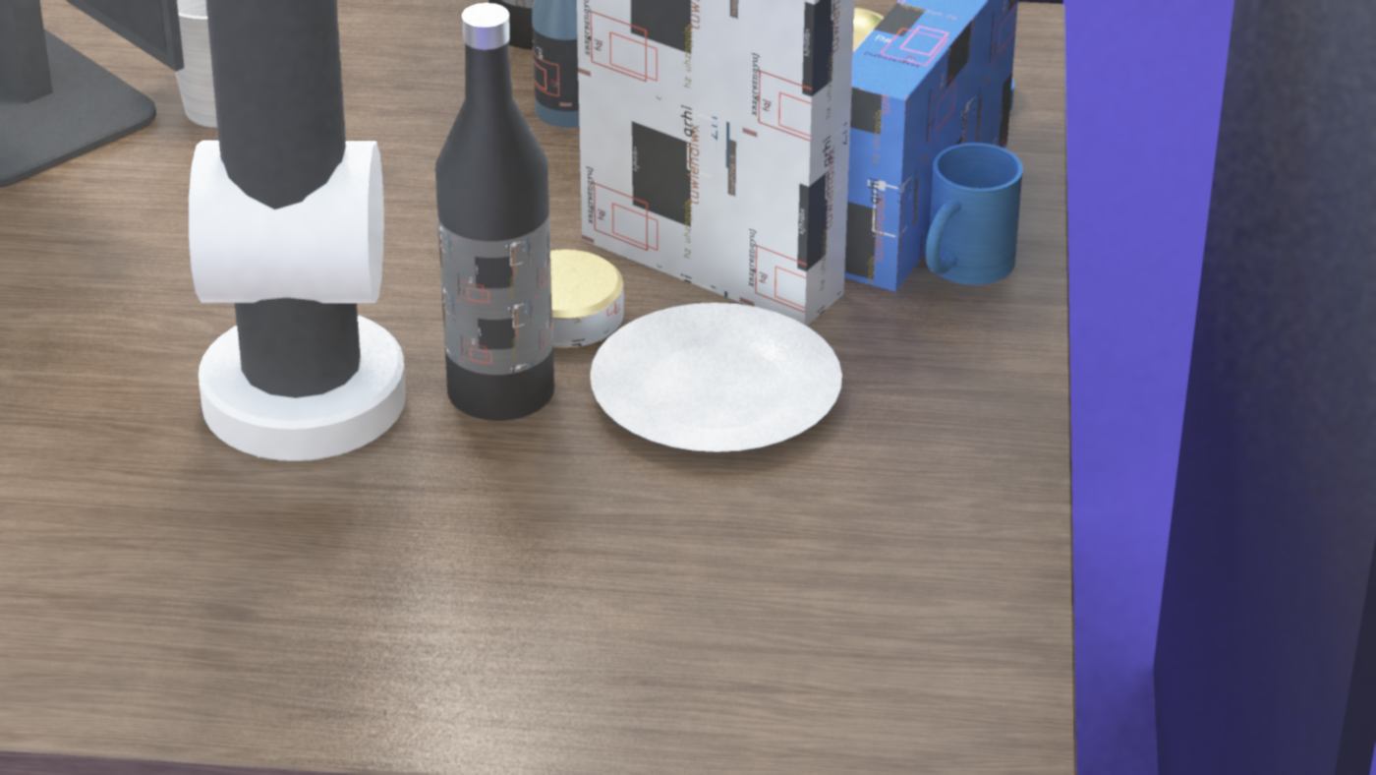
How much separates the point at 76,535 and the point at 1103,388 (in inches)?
64.87

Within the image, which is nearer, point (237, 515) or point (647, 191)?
point (237, 515)

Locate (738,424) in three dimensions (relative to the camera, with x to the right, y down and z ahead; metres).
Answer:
(0.035, 0.026, 2.142)

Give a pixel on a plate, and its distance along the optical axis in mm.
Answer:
(716, 377), 2187 mm

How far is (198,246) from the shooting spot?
202.8 centimetres

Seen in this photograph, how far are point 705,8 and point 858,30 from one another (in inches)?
18.12

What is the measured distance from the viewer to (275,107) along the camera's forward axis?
6.511 feet

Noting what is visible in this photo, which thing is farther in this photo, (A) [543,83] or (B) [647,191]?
(A) [543,83]

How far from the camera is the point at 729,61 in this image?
2.15 meters

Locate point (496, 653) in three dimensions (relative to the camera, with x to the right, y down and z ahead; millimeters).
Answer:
(-121, 168, 1954)

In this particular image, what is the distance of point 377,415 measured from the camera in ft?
6.96

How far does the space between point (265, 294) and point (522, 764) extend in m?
0.39

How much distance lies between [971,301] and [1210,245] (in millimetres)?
515

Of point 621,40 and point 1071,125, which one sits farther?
point 1071,125

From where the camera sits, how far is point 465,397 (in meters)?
2.15

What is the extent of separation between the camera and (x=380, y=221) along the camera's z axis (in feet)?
6.93

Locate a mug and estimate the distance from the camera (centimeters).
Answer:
(974, 213), 225.1 centimeters

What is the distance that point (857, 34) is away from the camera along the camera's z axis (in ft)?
8.46

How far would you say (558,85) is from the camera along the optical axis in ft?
8.01
